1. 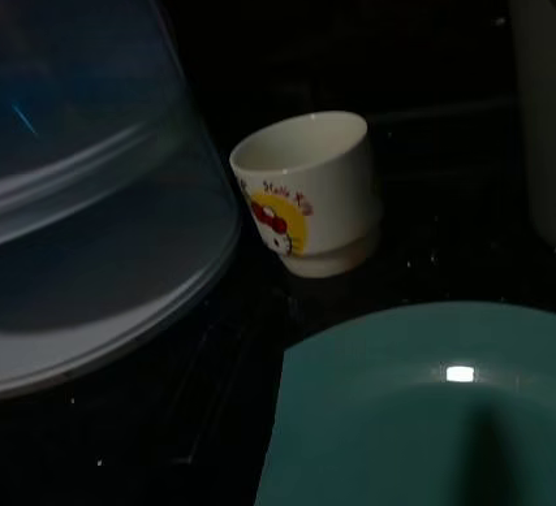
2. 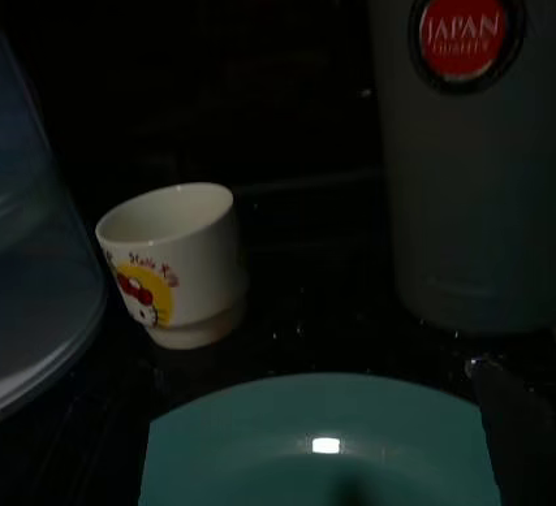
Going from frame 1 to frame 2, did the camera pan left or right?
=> right
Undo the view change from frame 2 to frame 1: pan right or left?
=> right
